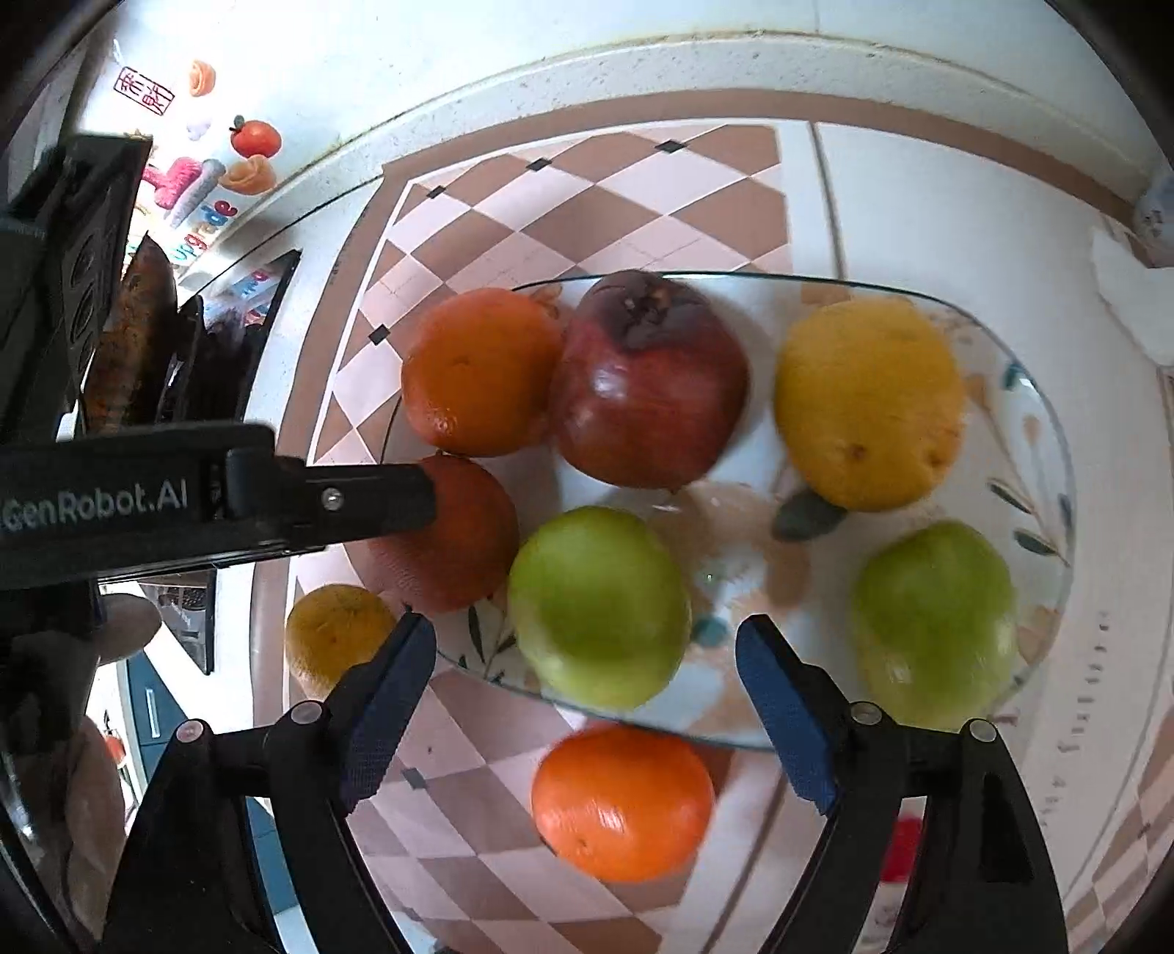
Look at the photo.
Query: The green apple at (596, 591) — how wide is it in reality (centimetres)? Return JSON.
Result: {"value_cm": 4.8}
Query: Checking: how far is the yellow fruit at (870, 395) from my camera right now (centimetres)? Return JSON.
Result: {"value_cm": 8.9}
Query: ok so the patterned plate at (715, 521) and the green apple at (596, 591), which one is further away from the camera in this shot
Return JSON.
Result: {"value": "patterned plate"}
